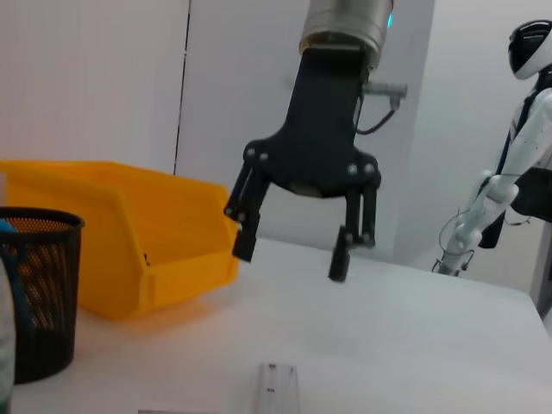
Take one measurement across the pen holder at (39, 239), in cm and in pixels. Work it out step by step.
Actual span ≈ 12.4 cm
Opposite edges: (41, 209), (41, 379)
Span in pixels = 379 - 209 = 170 px
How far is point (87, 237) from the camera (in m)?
0.462
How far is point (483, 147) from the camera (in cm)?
230.1
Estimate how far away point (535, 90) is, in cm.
184.4
